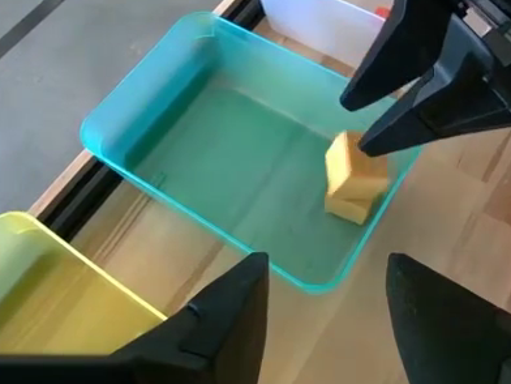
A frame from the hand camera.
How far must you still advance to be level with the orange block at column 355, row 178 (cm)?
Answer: 14.4 centimeters.
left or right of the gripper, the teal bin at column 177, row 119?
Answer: Left.
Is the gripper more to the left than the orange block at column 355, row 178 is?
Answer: Yes.
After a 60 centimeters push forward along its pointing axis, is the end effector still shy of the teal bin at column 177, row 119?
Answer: No.
